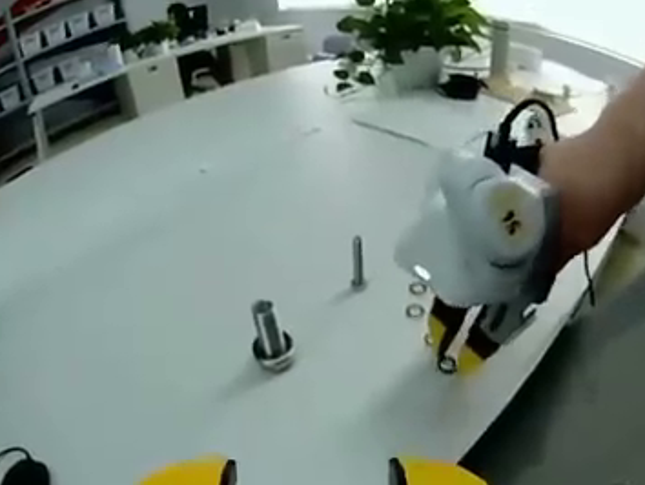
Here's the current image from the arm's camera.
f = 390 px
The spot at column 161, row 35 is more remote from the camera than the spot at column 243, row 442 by 2564 mm.
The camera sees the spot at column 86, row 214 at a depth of 592 mm.
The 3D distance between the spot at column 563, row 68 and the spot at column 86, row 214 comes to 2123 mm.
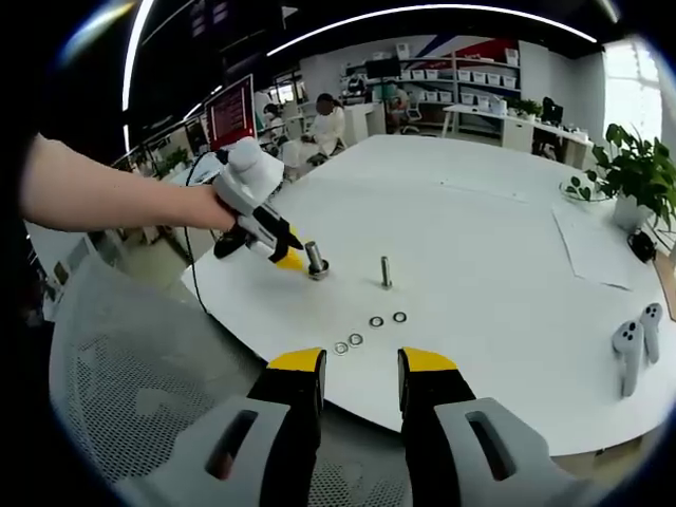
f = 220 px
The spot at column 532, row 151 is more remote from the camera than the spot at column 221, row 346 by 2064 mm.
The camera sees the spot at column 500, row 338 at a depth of 237 mm.
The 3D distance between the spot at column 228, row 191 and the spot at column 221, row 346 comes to 249 mm.
